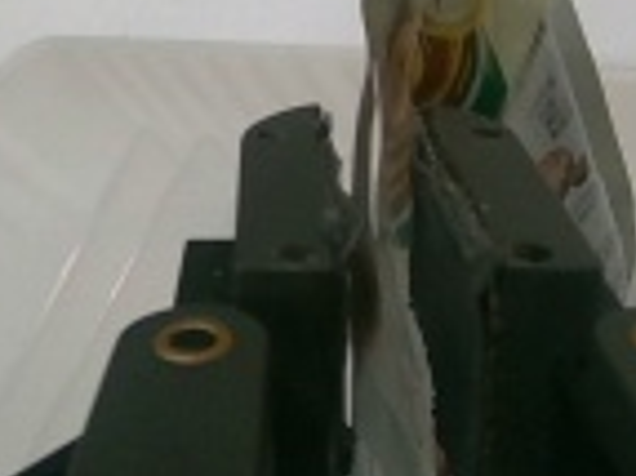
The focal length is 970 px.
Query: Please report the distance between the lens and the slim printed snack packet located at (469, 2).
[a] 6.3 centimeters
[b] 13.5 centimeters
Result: [b]
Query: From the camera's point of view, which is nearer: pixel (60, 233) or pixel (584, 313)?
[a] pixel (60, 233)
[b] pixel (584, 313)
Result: [b]
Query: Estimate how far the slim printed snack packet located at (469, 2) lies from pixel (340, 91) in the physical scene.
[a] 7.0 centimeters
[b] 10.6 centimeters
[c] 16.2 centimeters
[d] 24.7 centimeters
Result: [b]
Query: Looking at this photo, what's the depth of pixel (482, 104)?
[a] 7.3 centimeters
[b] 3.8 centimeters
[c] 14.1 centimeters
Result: [c]
